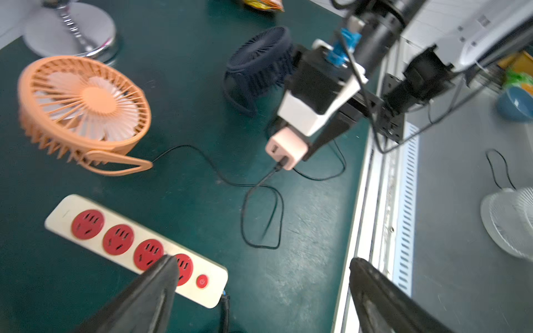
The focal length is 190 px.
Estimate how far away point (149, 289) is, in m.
0.076
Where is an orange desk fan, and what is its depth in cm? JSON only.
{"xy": [84, 111], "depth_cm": 22.3}
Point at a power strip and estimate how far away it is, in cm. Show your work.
Location: (98, 229)
Endpoints: (55, 208), (223, 290)
Size in pixels = sqrt((223 - 55)^2 + (290 - 208)^2) = 187 px
True size: about 24.2 cm
Distance from the camera = focal length * true size / size in pixels = 190 * 24.2 / 187 = 24.6 cm
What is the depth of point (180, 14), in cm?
44.3
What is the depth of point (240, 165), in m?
0.348
